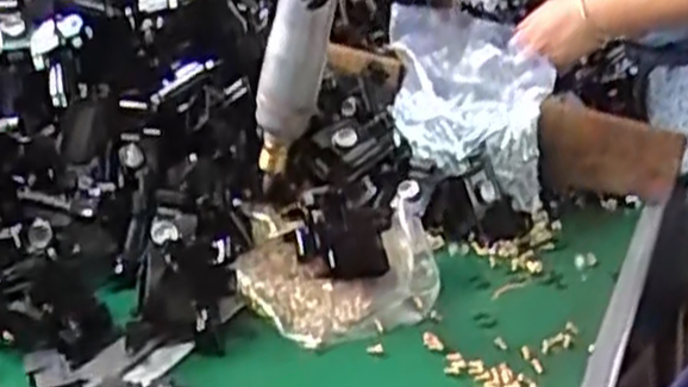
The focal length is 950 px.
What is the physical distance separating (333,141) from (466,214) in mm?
137

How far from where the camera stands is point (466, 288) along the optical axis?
30.09 inches

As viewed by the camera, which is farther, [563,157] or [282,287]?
[563,157]

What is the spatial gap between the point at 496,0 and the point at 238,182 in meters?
0.98

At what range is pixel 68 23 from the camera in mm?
798

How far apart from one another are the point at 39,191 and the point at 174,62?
6.98 inches

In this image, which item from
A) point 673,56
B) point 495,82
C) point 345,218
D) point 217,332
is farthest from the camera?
point 673,56

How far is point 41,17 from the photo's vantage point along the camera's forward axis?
32.14 inches

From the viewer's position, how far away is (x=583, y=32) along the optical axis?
1070 millimetres

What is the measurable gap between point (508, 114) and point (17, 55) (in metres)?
0.45

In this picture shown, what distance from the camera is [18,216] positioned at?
70.0cm

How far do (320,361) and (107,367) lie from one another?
0.478 feet

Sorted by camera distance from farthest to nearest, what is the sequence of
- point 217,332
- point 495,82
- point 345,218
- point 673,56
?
1. point 673,56
2. point 495,82
3. point 345,218
4. point 217,332

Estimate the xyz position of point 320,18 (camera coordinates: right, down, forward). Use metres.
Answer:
(-0.016, -0.119, 0.652)

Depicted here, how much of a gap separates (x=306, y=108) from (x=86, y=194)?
17.2 centimetres

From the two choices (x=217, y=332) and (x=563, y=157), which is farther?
(x=563, y=157)

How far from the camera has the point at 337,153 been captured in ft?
2.84

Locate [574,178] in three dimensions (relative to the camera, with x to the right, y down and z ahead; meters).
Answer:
(0.238, -0.016, 0.983)

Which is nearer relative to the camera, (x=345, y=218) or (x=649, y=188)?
(x=345, y=218)

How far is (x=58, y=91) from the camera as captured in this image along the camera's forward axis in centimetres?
76.9

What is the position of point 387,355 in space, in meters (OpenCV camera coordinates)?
(0.031, 0.116, 0.681)

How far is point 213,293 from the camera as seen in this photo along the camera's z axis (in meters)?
0.68

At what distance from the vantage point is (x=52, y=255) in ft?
1.95
